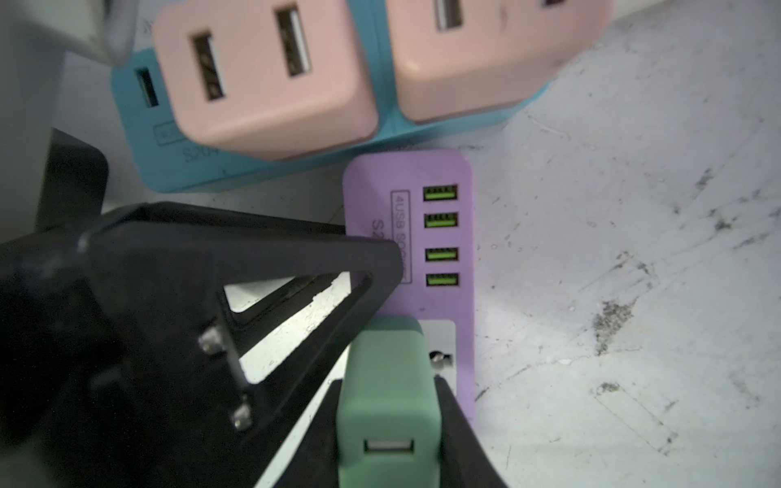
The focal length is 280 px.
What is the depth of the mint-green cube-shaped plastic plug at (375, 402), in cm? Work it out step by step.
Actual size ≈ 2.5 cm
Edge pixels: (339, 402), (437, 402)
Size in pixels = 437 − 339 = 98 px
Depth = focal length × actual size ÷ size in pixels = 280 × 2.5 ÷ 98 = 7.1 cm
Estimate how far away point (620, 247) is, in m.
0.128
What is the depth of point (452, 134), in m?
0.126
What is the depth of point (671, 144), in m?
0.119
